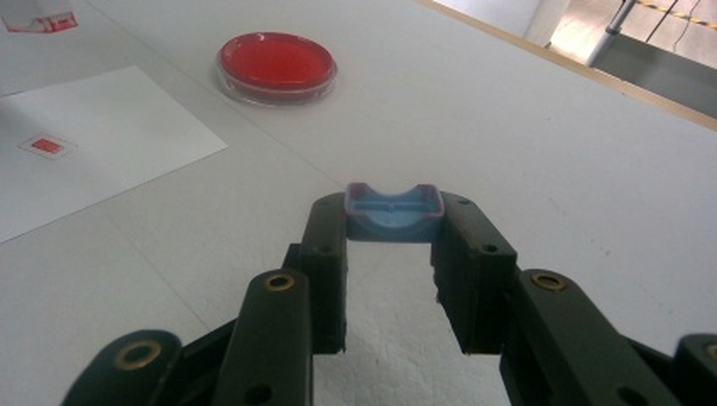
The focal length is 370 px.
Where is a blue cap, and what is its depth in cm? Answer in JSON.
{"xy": [391, 212], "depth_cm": 8.2}
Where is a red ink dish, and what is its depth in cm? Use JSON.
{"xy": [276, 61], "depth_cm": 24.8}
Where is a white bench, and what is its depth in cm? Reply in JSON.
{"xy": [541, 144], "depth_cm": 25.4}
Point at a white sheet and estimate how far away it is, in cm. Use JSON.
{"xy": [93, 141], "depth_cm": 18.5}
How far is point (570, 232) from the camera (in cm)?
19.7
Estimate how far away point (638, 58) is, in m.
1.35
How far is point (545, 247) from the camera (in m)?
0.19
